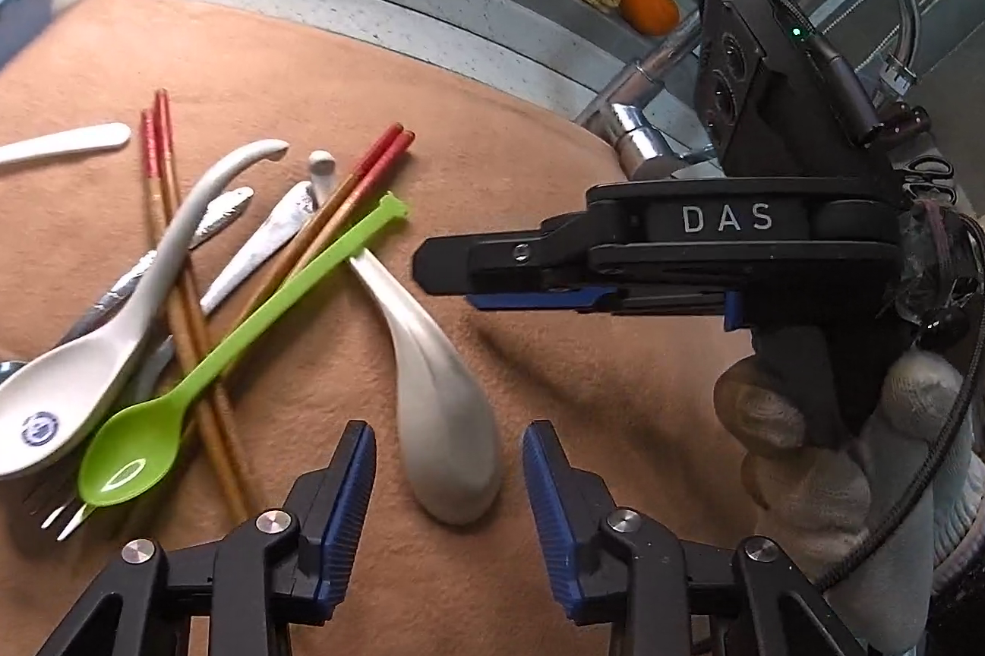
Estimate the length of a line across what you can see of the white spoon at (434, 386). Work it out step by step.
Physical size ≈ 9.2 cm
Edges: (409, 292), (470, 523)
Size in pixels = sqrt((470 - 409)^2 + (523 - 292)^2) = 239 px
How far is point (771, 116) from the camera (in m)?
0.103
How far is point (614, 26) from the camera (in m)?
0.411
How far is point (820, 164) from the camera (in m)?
0.091
